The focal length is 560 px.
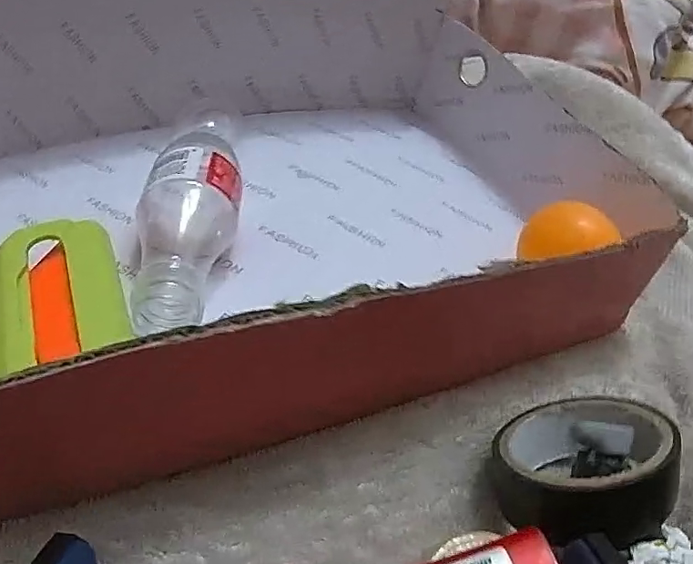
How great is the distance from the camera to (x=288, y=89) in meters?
0.258

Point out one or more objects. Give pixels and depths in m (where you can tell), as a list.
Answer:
- clear plastic water bottle (188, 239)
- orange ball (570, 231): 0.174 m
- orange insert (56, 293): 0.133 m

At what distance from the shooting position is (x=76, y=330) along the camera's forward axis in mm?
126

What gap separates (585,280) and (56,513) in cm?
15.2

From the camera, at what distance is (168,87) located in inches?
8.97

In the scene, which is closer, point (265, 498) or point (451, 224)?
point (265, 498)

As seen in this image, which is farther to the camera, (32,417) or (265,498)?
(265,498)

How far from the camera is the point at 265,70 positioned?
0.245m

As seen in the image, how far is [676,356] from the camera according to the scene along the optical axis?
18.7cm

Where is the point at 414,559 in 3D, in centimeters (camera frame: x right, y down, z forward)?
(1.7, 6.4, 11.8)

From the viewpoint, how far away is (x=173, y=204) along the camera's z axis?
0.150 m

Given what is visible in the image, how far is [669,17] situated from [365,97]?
318mm

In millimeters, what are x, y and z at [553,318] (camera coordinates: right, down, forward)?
(62, 9, 159)

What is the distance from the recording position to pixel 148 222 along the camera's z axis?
151 millimetres

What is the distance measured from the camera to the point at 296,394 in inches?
4.75

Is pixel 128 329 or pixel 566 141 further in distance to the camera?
pixel 566 141

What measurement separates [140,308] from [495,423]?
0.103 meters

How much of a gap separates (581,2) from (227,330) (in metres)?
0.407
